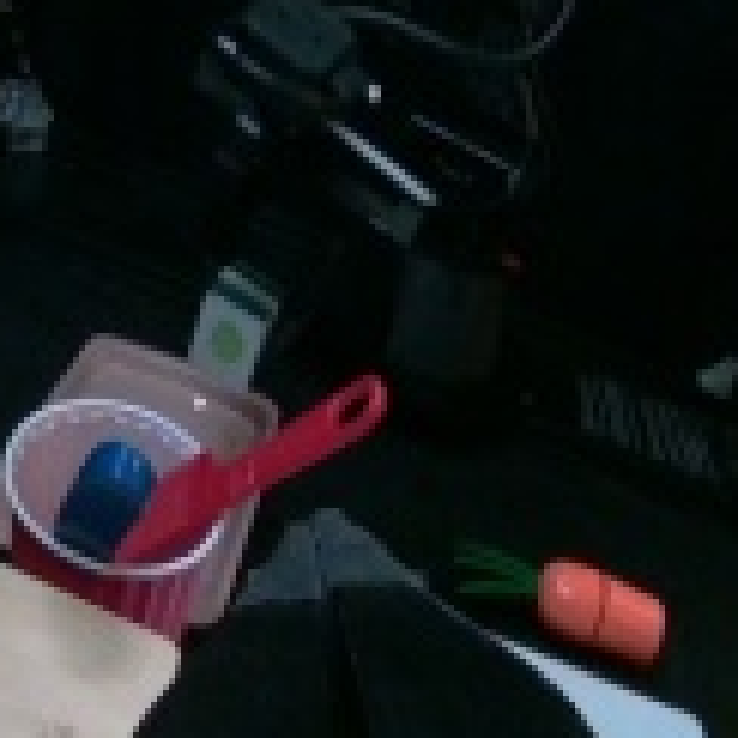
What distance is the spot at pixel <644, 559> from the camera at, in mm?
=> About 701 mm.
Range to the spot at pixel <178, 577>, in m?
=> The spot at pixel <178, 577> sits about 0.381 m away.
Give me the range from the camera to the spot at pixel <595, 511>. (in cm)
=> It's 72.9 cm away.
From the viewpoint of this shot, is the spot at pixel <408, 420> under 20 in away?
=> No
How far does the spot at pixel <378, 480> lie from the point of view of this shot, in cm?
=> Maybe 66.9 cm.
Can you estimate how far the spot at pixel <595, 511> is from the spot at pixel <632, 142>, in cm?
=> Around 30.7 cm.
